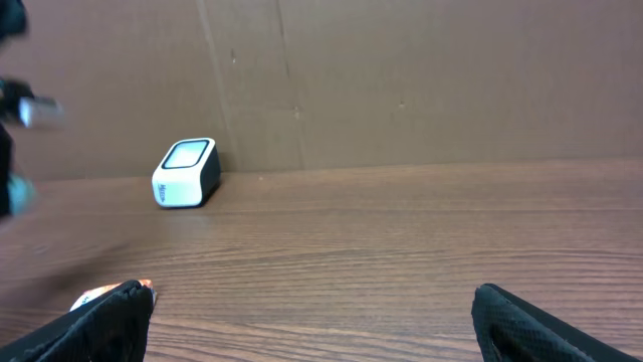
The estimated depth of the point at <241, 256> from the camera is 42.2 centimetres.
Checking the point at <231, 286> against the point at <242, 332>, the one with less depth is the point at <242, 332>.
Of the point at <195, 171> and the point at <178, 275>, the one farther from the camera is the point at <195, 171>.
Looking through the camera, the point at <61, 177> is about 81.4 centimetres away.
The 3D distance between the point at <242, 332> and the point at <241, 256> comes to 12.1 centimetres.
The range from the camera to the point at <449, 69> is 53.0 centimetres.
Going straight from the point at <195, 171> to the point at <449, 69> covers 45.3 centimetres.
